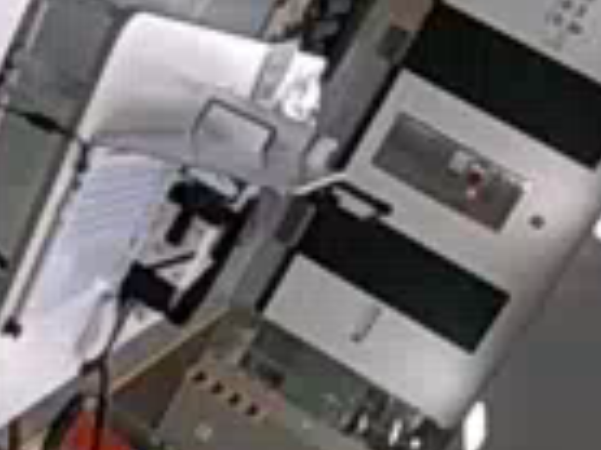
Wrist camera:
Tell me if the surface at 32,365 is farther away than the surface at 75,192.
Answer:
yes
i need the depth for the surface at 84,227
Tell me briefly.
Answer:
The depth of the surface at 84,227 is 3.6 ft.
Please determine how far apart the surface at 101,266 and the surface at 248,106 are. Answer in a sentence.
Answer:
The direct distance between the surface at 101,266 and the surface at 248,106 works out to 1.1 ft.
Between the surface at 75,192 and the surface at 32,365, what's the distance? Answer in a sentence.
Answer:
From the surface at 75,192 to the surface at 32,365 it is 1.1 ft.
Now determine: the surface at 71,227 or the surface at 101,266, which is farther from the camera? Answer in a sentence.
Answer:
For the surface at 71,227 versus the surface at 101,266, the deeper object is the surface at 101,266.
